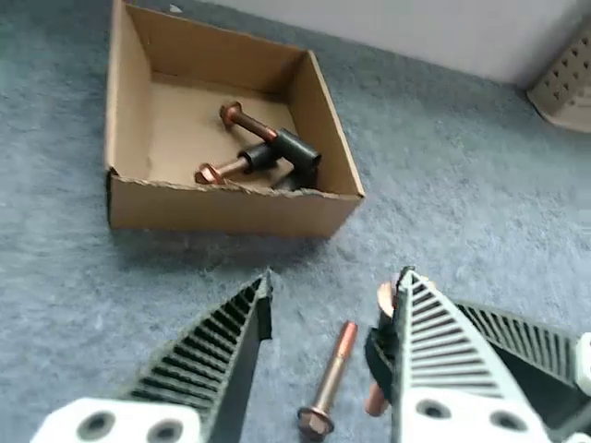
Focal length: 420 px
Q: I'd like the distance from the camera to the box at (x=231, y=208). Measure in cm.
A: 24.8
